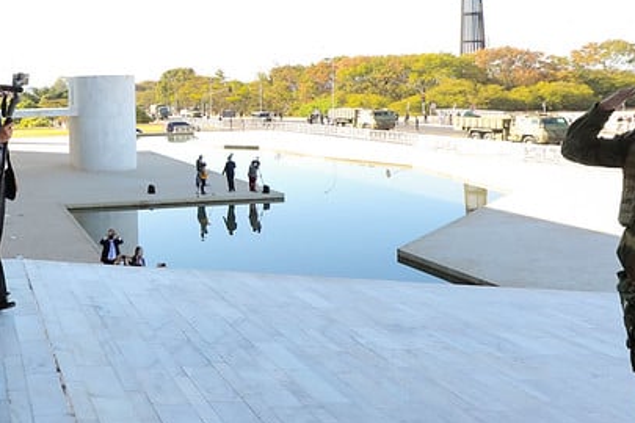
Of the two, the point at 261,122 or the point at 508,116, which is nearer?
the point at 508,116

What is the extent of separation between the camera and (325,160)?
39116mm

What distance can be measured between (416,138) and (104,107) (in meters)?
14.9

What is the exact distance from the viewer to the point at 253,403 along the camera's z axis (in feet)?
12.8

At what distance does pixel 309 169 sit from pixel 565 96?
3036cm

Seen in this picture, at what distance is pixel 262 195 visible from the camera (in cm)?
2449

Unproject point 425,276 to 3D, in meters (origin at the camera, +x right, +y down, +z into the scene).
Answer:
(2.35, 1.43, 17.14)

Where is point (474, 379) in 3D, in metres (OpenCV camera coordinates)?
(0.91, 0.99, 4.61)

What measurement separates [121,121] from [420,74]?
45.4 m

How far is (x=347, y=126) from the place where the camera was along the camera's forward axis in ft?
149

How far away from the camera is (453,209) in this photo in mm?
26703

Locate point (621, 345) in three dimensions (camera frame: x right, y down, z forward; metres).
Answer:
(2.10, 0.92, 5.58)

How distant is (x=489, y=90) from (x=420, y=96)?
6277 mm

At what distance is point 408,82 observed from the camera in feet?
229

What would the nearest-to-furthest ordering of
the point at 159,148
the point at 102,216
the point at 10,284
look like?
the point at 10,284
the point at 102,216
the point at 159,148

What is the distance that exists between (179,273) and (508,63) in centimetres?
6533

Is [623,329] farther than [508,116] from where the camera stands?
No

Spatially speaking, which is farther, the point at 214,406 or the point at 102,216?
the point at 102,216

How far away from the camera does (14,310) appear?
16.6ft

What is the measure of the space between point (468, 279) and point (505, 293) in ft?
28.1

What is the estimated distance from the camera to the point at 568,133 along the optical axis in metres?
3.37

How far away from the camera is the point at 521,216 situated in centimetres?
1956

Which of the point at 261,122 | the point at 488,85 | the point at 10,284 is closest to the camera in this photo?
the point at 10,284
